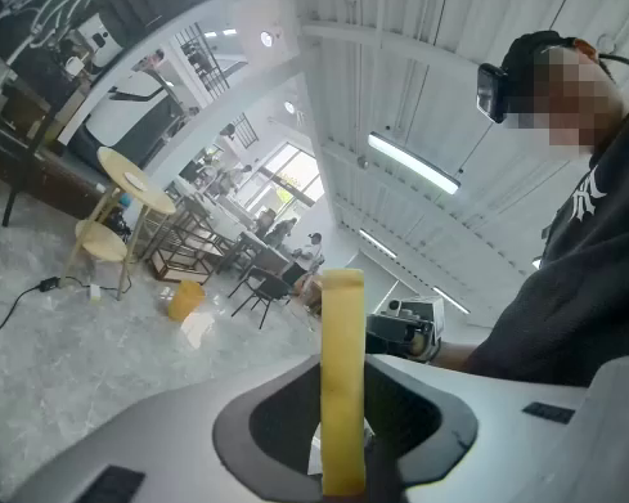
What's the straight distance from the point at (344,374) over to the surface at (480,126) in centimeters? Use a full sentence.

The distance separating the point at (344,374) and the surface at (480,126) is roughly 172.9 centimetres.

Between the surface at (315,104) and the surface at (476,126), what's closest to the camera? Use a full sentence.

Between the surface at (315,104) and the surface at (476,126), the lens is nearest to the surface at (476,126).

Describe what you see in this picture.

A tilted wide-angle view from my gripper shows a yellow strip-like object upright between the jaws, a person in dark clothes with a head-mounted device on the right, and a bright workspace with tables, chairs, a yellow bin and people in the background.

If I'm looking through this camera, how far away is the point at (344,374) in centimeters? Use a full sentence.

The scene depth at the point at (344,374) is 8.9 centimetres.

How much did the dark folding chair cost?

I can't tell its price from a photo.

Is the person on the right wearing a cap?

Yes, the person on the right has a dark cap on.

